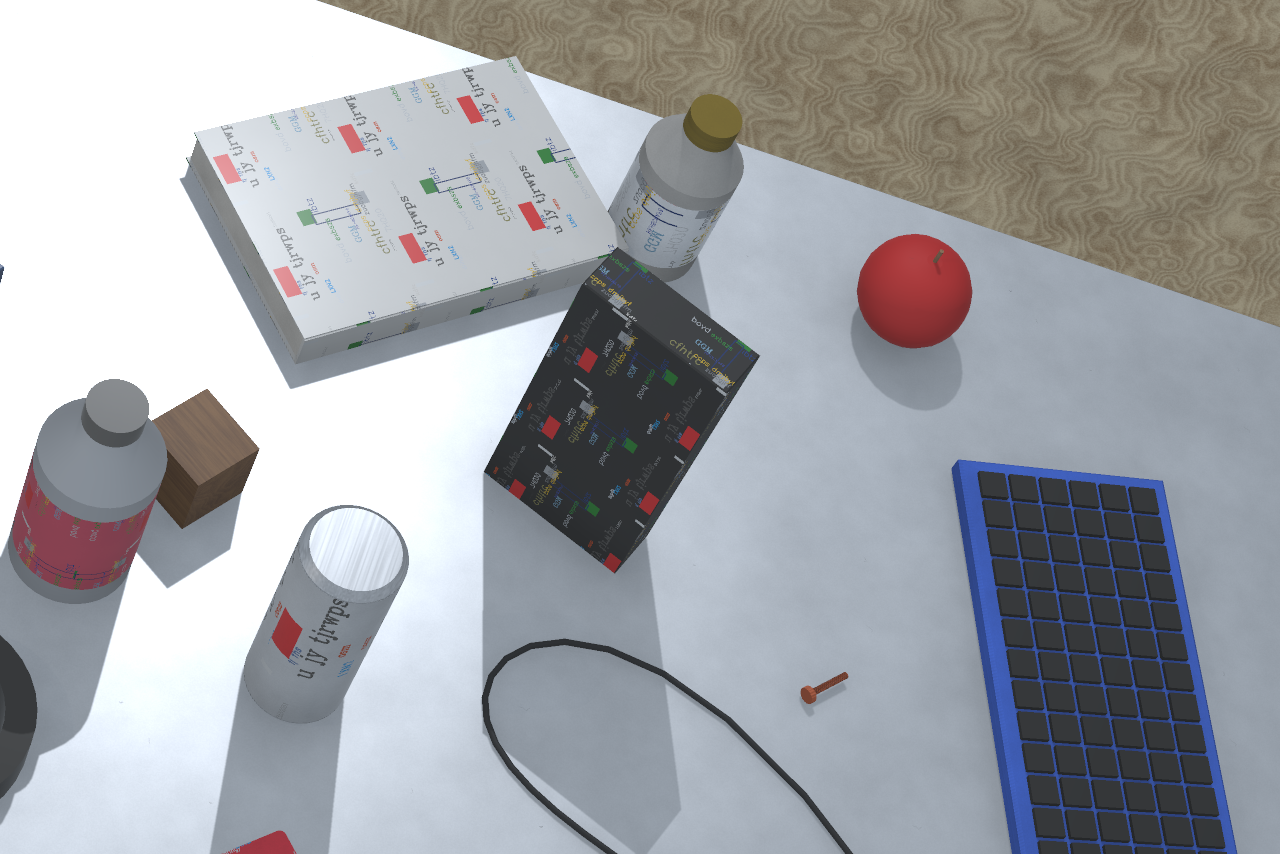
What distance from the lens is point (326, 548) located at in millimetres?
1429

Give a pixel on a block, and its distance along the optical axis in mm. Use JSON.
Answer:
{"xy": [202, 458], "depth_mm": 1540}

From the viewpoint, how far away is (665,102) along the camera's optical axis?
2.238 m

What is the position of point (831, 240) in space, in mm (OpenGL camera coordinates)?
(113, 110, -1809)

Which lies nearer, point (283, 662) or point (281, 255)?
point (283, 662)

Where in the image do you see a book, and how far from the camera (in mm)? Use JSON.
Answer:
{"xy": [403, 206], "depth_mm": 1691}

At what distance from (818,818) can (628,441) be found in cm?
22.3

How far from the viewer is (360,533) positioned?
1439 mm

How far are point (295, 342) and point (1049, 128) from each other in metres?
0.755

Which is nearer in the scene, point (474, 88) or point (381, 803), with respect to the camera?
point (381, 803)

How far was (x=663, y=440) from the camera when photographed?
154.0cm

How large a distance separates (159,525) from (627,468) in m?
0.241

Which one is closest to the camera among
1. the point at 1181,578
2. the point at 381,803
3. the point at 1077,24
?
the point at 381,803

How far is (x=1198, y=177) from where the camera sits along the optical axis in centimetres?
221.5

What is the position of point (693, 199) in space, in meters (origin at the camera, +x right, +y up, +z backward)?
(0.030, 0.125, -1.684)

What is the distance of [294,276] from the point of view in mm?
1643

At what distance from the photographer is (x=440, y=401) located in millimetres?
1659

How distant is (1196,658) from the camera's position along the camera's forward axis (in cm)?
171.0

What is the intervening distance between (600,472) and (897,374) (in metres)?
0.257
